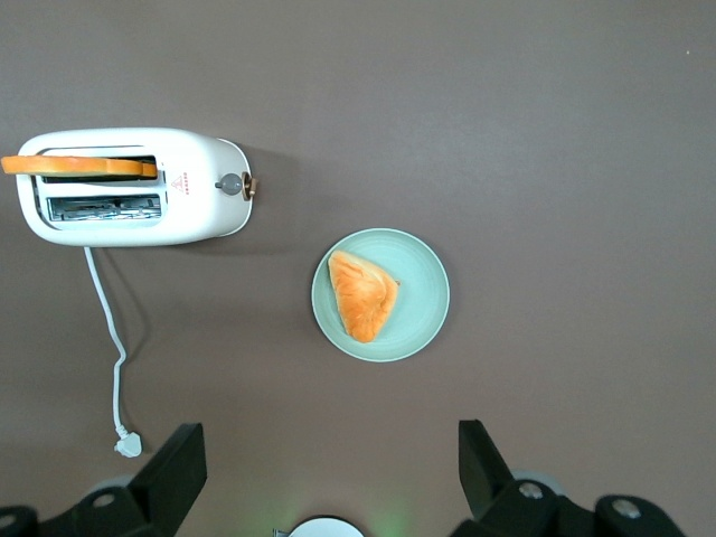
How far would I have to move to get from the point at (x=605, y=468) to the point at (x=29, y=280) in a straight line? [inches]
I get 37.5 in.
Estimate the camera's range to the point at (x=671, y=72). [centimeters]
It's 58.4 cm away.
